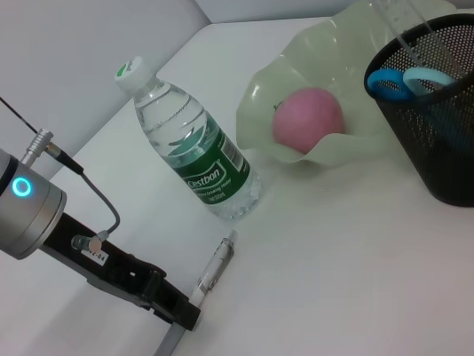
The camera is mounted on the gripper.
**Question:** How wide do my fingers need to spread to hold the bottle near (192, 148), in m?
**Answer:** 0.06 m

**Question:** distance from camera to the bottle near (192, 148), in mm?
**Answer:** 472 mm

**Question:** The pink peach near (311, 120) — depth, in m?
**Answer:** 0.48 m

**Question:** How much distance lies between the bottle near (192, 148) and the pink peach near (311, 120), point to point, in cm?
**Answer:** 11 cm

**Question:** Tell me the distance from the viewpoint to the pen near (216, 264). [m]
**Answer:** 0.48 m

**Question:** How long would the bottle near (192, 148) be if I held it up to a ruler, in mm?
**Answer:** 180 mm

